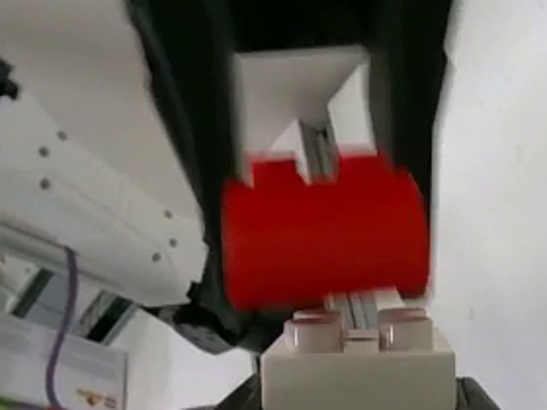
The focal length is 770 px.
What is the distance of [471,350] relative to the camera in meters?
0.508

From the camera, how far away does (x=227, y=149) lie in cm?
15.7

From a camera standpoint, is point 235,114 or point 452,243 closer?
point 235,114

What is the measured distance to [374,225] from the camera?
0.118 meters

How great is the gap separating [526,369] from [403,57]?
357 mm

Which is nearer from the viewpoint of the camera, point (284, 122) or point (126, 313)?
point (284, 122)

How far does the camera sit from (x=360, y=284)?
0.120 meters

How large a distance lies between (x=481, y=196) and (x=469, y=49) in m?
0.164

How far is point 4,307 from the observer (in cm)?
159.7

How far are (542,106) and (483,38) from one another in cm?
12.8

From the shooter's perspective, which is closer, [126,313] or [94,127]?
[94,127]

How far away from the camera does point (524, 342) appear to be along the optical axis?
47.0cm

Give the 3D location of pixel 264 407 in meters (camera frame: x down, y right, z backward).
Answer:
(0.034, -0.001, -0.126)

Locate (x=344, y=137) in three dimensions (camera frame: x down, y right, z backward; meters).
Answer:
(-0.068, 0.075, -0.803)

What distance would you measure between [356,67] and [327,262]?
760 millimetres

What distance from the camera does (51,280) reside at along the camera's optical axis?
1565 millimetres

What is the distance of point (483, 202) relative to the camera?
566 millimetres
